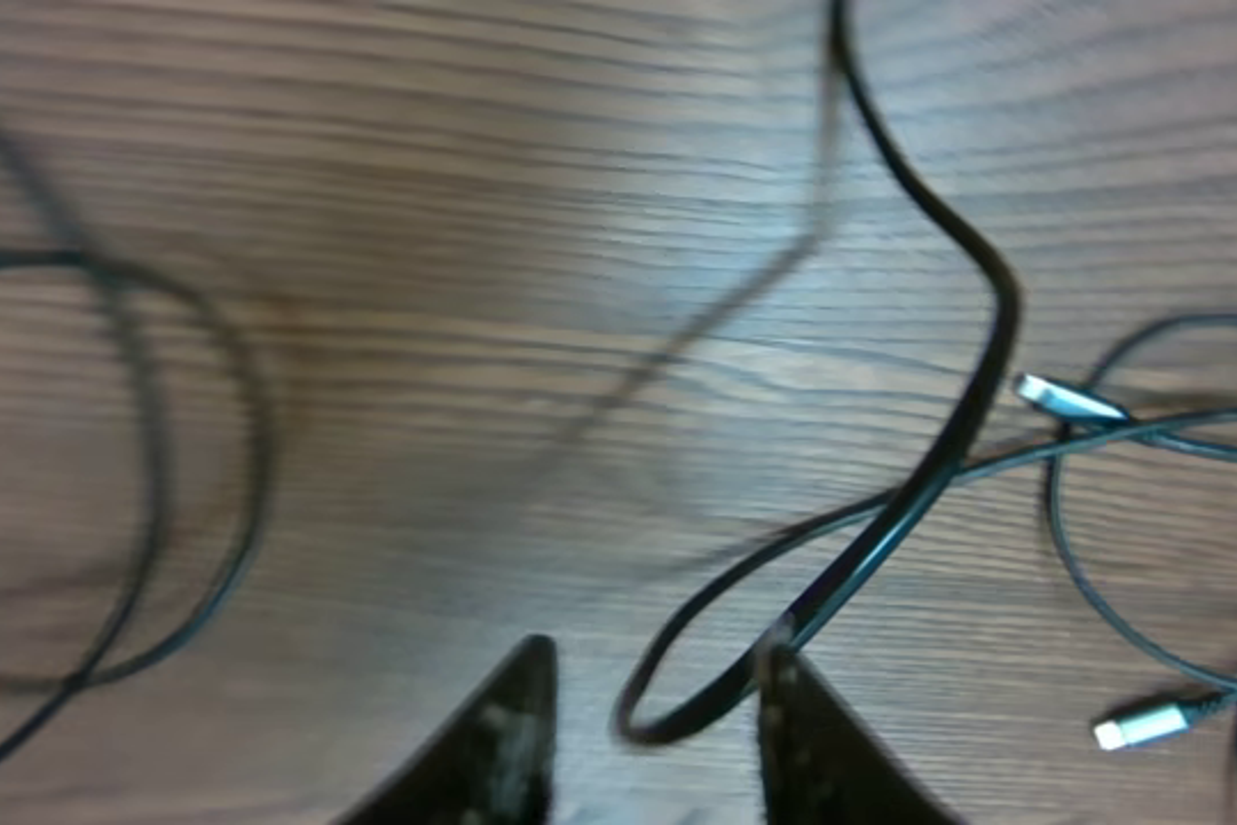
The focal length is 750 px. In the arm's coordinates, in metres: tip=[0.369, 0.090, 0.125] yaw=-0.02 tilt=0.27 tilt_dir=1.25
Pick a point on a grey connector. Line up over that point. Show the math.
Grey connector: pixel (1153, 723)
Going straight down, the gripper lands at: (630, 438)
Offset right in the picture ≈ 0.184 m
Offset up in the picture ≈ -0.105 m
Picture right, in the arm's axes = (cos(yaw), sin(yaw)) = (cos(-0.02), sin(-0.02)) = (1.000, -0.020)
Picture up, in the arm's axes = (-sin(yaw), cos(yaw)) = (0.020, 1.000)
Move = offset right × picture right + offset up × picture up = 0.184 × (1.000, -0.020) + (-0.105) × (0.020, 1.000) = (0.182, -0.109) m
New position = tip + move = (0.369, 0.090) + (0.182, -0.109) = (0.551, -0.019) m
Length of the move = √(0.182² + (-0.109)²) = 0.212 m
Lined up to begin with (within 0.02 m)? 0.212 ≥ 0.02, so no
